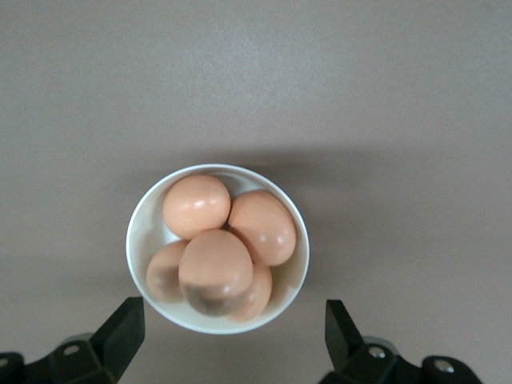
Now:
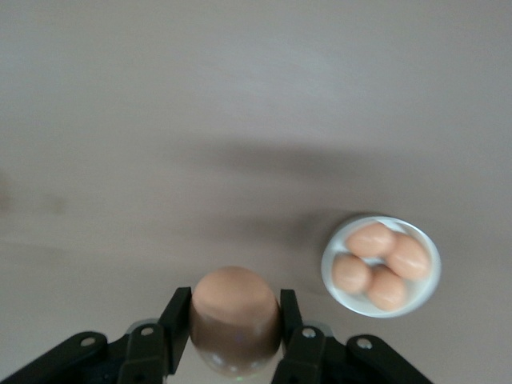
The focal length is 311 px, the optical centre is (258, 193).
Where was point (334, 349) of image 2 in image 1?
on the gripper
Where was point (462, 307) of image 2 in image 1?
[380, 293]
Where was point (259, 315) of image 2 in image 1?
moved
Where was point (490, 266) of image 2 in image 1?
[407, 224]
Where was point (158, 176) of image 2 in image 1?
out of view
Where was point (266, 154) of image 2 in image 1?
[26, 98]
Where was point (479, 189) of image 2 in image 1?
[366, 104]
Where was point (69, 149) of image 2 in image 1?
out of view
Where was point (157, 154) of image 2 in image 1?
out of view
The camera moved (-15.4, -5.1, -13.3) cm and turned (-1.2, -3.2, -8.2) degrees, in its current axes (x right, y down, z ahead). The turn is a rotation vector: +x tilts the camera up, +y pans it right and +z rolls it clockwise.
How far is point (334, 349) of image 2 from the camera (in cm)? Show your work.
Match in image 1: it moves with the camera, so can't triangulate
Depth ≈ 11.2 cm
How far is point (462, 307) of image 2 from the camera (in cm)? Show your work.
Match in image 1: (380, 293)
Lens distortion: small
Without the rotation = (380, 293) rotated by (1.2, 3.2, 8.2) degrees = (384, 306)
Parallax in x = 384 − 462 = -78 px
Pixels from centre = 384 − 258 = 126 px
Depth = (focal length × move right − pixels from centre × move ahead) ÷ parallax = (311 × (-15.4) − 126 × (-13.3)) ÷ (-78) = (-4789.4 − (-1675.8)) ÷ (-78) = -3113.6 ÷ (-78) = 39.9 cm
